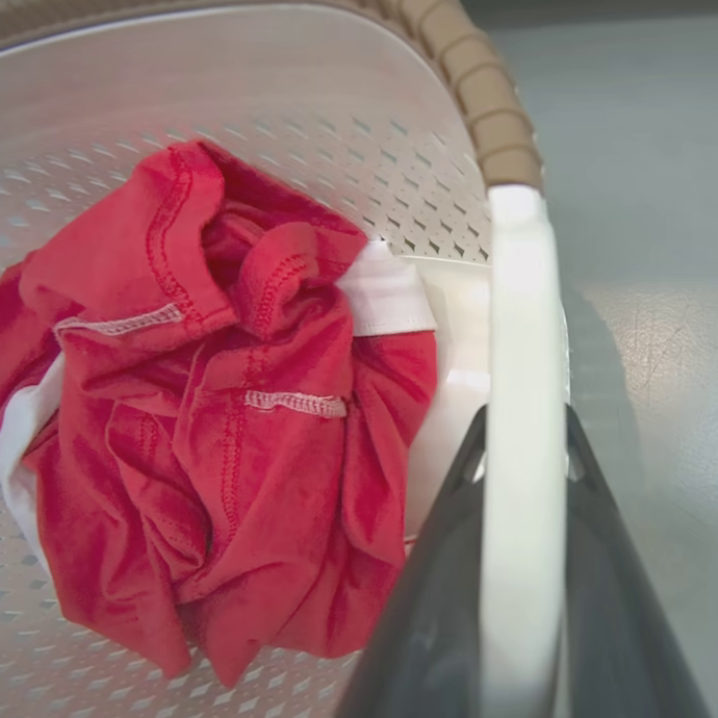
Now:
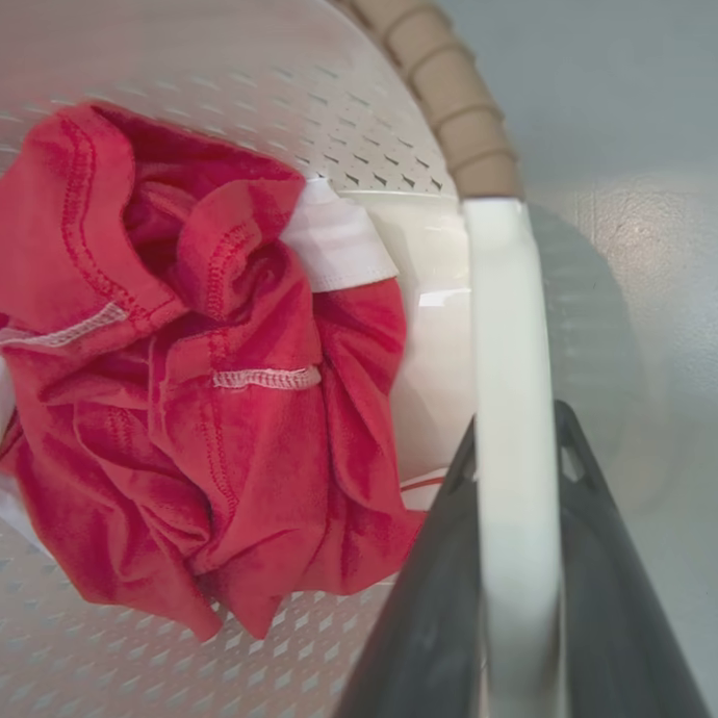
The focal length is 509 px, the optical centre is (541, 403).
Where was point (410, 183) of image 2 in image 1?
[460, 251]
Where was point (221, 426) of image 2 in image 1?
[241, 444]
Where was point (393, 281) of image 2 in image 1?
[430, 334]
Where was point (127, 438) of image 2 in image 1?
[151, 449]
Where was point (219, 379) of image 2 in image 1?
[250, 397]
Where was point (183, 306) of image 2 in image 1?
[234, 316]
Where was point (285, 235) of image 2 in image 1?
[340, 282]
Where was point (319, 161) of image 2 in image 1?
[383, 224]
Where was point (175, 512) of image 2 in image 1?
[176, 529]
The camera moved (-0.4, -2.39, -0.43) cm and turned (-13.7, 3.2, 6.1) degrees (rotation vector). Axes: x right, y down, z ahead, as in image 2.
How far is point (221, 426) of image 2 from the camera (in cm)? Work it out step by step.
Same point in image 1: (241, 444)
Lens distortion: small
Corrected for the turn = (241, 444) rotated by (13.7, -3.2, -6.1) degrees = (200, 356)
Shift in y = 356 - 426 = -70 px
Pixels from centre = 356 - 403 = -47 px
Depth = (focal length × move down - pixels from centre × move ahead) / shift = (509 × (-2.39) - (-47) × (-0.43)) / (-70) = (-1216.51 - 20.21) / (-70) = -1236.72 / (-70) = 17.7 cm
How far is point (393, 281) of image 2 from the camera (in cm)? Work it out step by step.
Same point in image 1: (430, 334)
Lens distortion: small
Corrected for the turn = (430, 334) rotated by (13.7, -3.2, -6.1) degrees = (378, 217)
Shift in y = 217 - 281 = -64 px
Pixels from centre = 217 - 403 = -186 px
Depth = (focal length × move down - pixels from centre × move ahead) / shift = (509 × (-2.39) - (-186) × (-0.43)) / (-64) = (-1216.51 - 79.98) / (-64) = -1296.49 / (-64) = 20.3 cm
